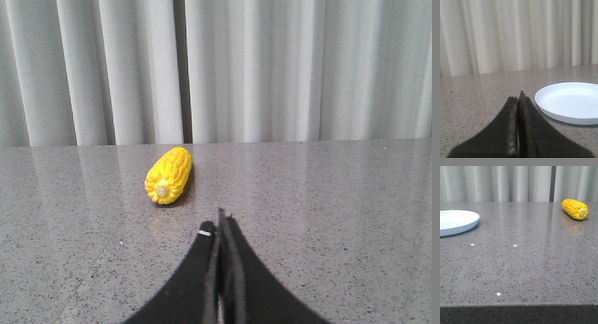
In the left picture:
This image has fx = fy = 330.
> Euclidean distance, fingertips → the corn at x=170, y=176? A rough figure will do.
about 12in
